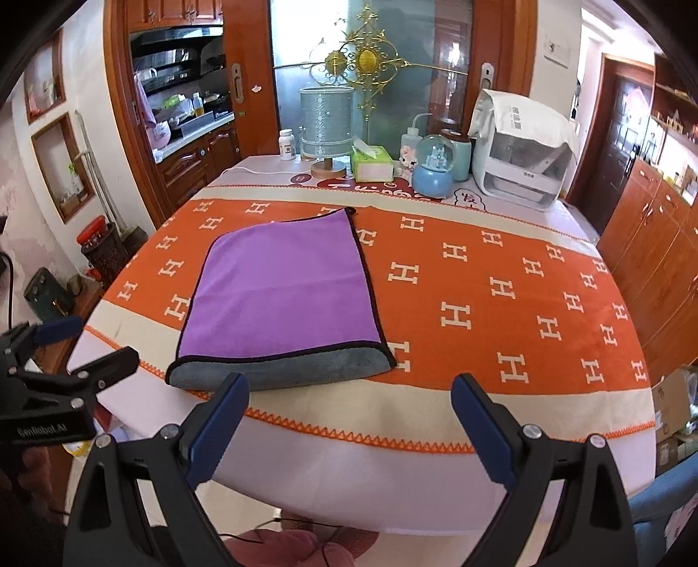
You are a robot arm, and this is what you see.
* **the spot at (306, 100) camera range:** 49.5 centimeters
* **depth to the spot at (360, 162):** 59.9 centimeters
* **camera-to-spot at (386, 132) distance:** 73.1 centimeters
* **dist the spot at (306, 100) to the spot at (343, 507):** 74.7 centimeters
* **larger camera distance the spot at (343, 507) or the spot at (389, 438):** the spot at (389, 438)
